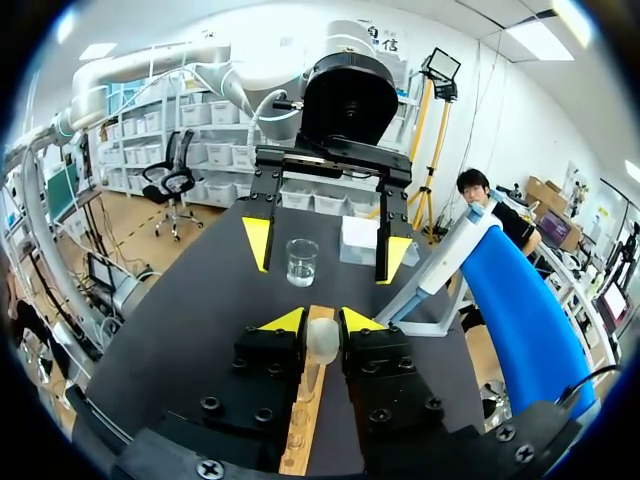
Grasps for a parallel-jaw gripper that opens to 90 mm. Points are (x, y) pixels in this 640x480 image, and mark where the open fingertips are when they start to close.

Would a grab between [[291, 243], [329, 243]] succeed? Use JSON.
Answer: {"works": false, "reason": "misses"}

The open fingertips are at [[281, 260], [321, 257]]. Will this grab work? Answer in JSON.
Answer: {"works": true}

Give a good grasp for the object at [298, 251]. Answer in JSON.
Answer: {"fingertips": [[281, 257], [322, 261]]}

